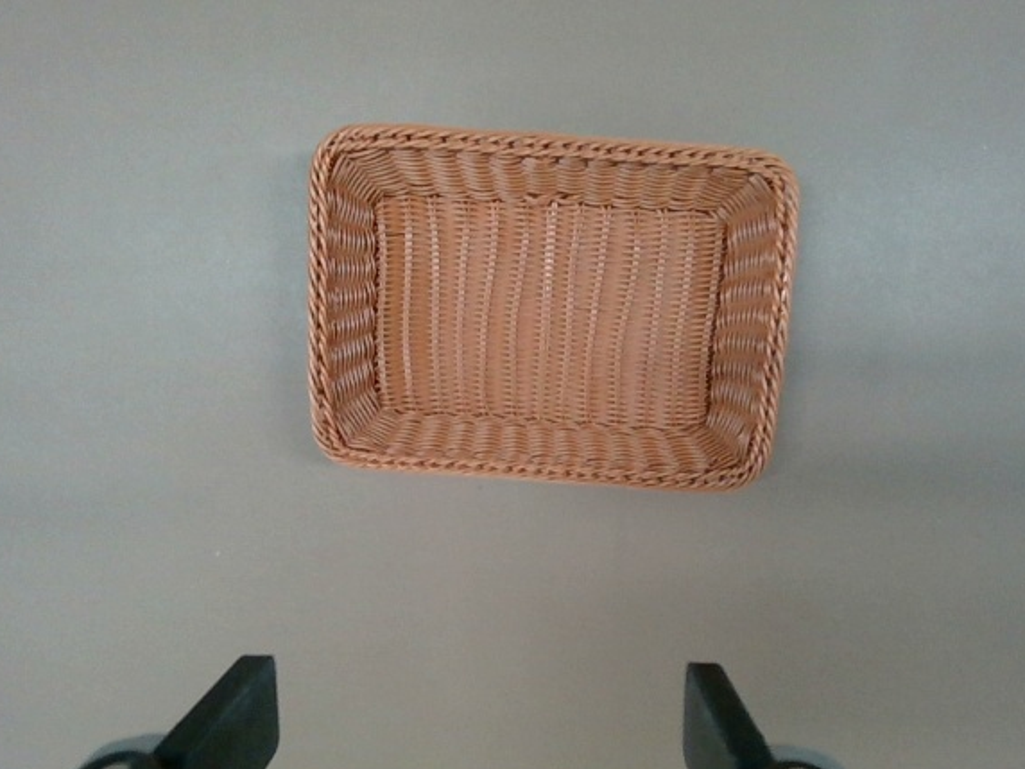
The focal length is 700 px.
the brown basket measured length - 13.4 inches
estimated width of the brown basket - 9.6 inches
camera-to-brown basket distance - 21.9 inches
